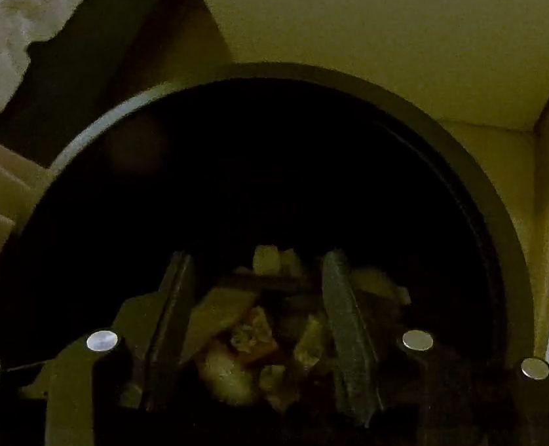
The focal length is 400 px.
Question: camera-to-spot at (122, 169) minus camera-to-spot at (345, 341)? Tell me briefly.
Answer: Looks like 150 mm.

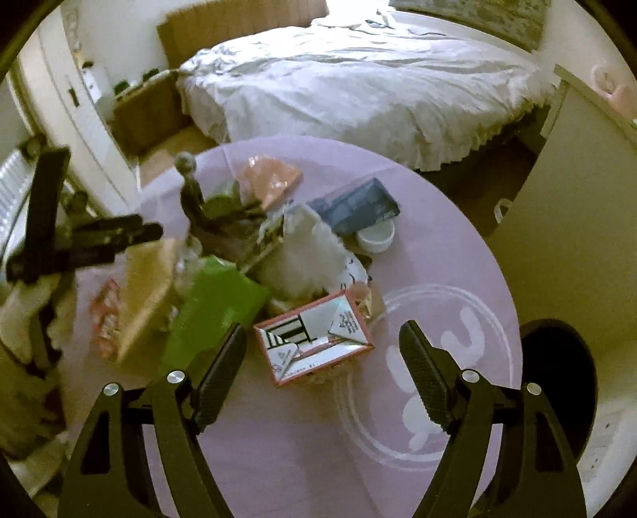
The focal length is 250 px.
Question: camera-to-spot at (389, 138) minus camera-to-spot at (294, 270)? Tell me briefly.
Answer: Looks like 297 mm.

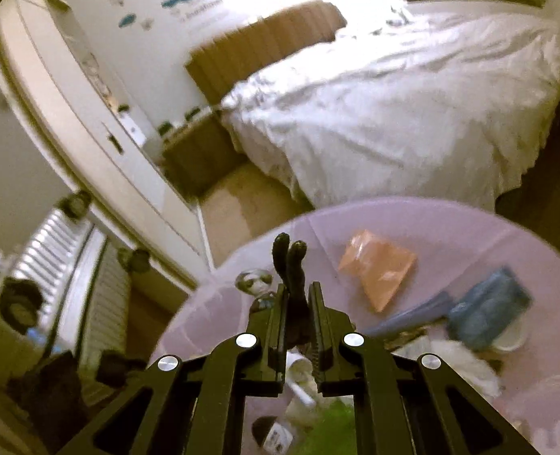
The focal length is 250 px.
Question: camera-to-spot at (291, 39) minus camera-to-spot at (478, 255)? Tell me briefly.
Answer: Looks like 1635 mm.

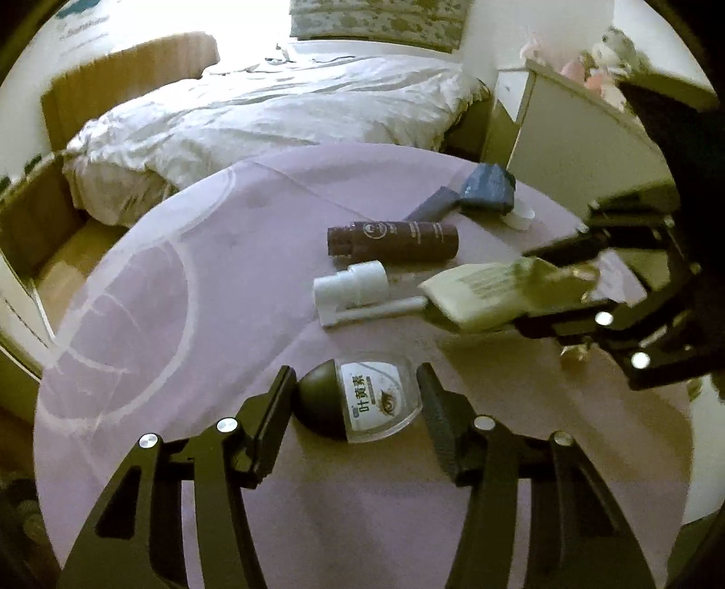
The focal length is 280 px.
Question: camera-to-spot at (407, 128) minus camera-to-spot at (228, 387)? Tell me briefly.
Answer: Looks like 512 mm.

